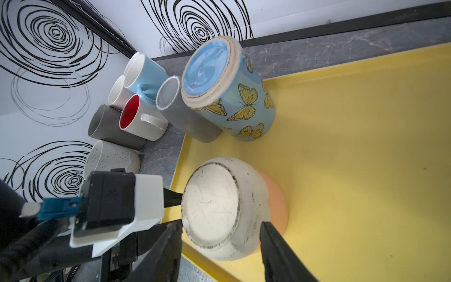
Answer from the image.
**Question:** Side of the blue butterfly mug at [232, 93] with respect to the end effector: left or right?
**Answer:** Right

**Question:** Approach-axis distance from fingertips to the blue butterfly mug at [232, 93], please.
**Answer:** Approx. 9.8 cm

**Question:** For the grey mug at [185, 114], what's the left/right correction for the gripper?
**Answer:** Left 4.7 cm

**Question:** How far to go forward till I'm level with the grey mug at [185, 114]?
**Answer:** Approx. 15.8 cm

